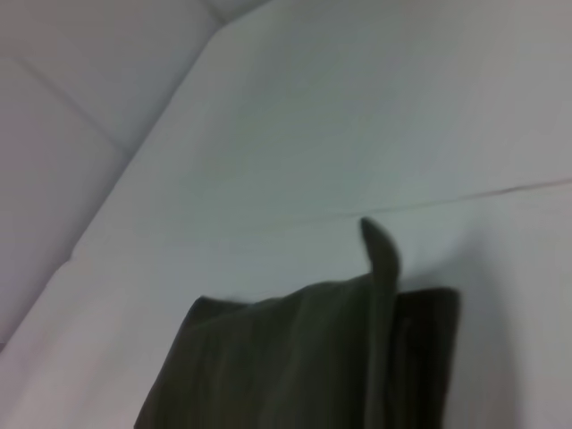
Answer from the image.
Of pixel (84, 336) and pixel (288, 250), the camera is farther from pixel (84, 336).
Comparing pixel (202, 56) with pixel (123, 264), the nearer to the camera is pixel (123, 264).
The distance from the camera to pixel (544, 60) comes out to 44.4 cm.
